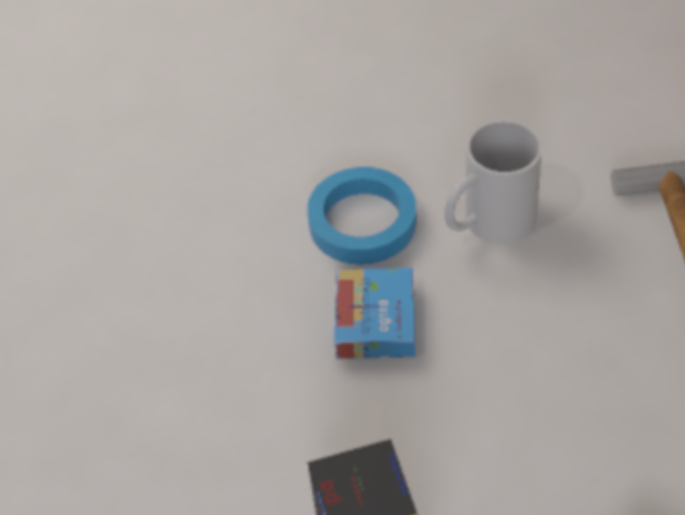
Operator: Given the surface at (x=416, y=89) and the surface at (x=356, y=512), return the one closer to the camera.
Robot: The surface at (x=356, y=512) is closer to the camera.
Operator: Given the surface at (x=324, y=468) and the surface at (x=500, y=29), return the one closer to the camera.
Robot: The surface at (x=324, y=468) is closer to the camera.
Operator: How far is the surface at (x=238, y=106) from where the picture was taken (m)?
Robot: 1.49 m.
